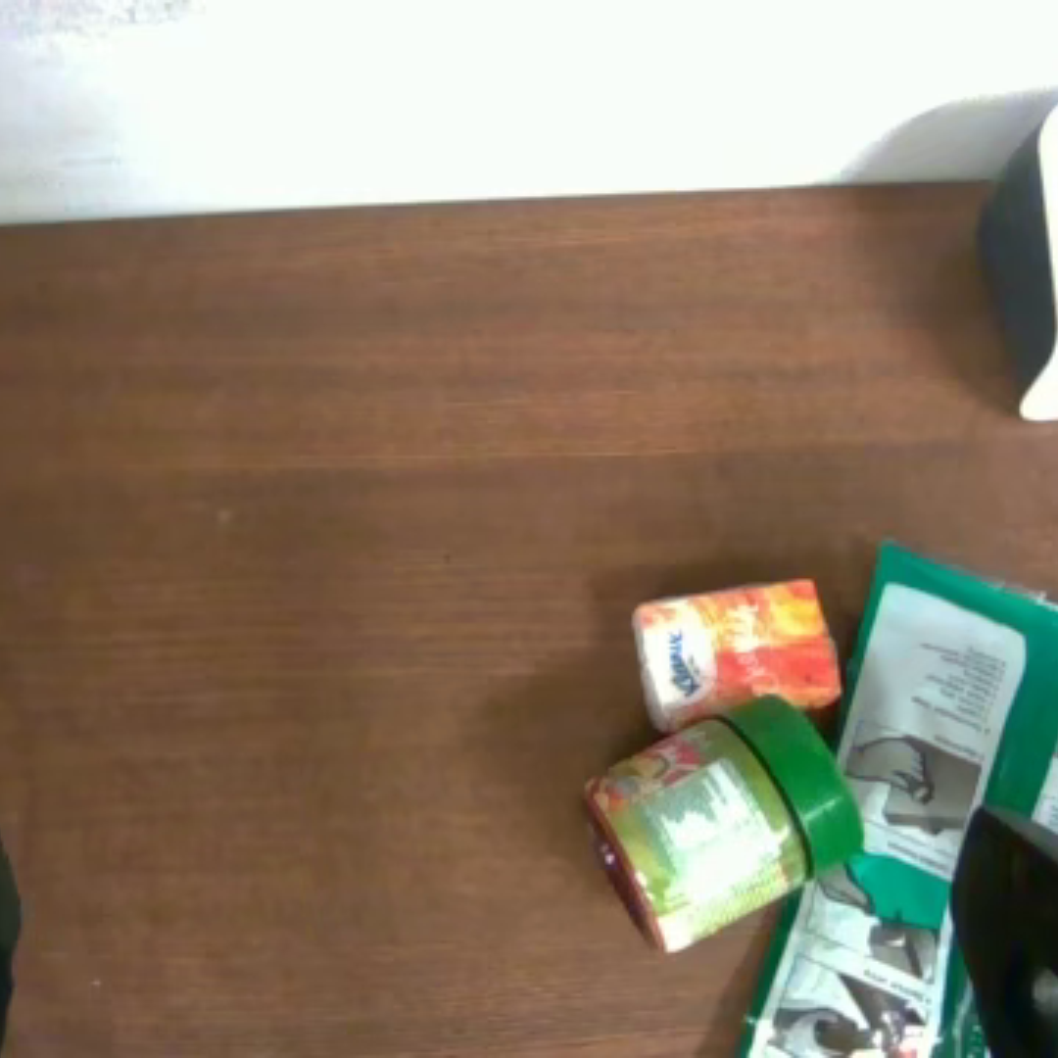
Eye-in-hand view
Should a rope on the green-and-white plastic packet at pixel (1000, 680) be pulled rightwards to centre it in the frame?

no

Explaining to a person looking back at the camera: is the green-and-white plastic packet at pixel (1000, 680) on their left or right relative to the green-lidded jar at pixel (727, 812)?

left

